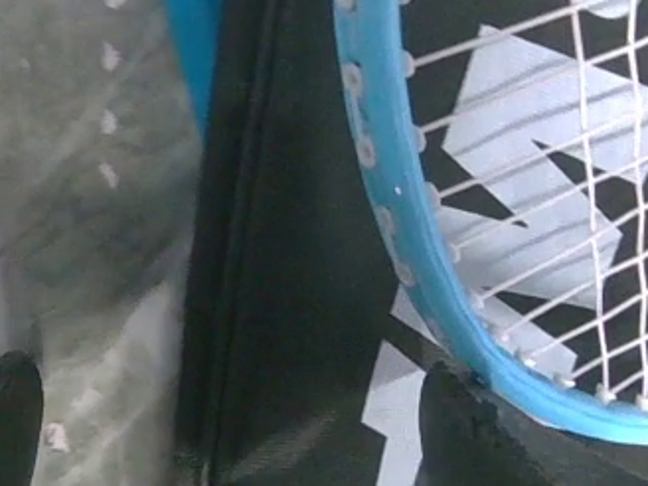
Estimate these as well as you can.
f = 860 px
Work out how far point (x=340, y=392) is from point (x=166, y=386). I need it in cm. Answer: 3.6 cm.
Point (x=166, y=386) closer than 24 cm to the lens? Write 1 for yes and 0 for no. Answer: 1
Tell me how far into the scene point (x=587, y=421) sits, measured from the camera. I need it in cm. Answer: 14.9 cm.
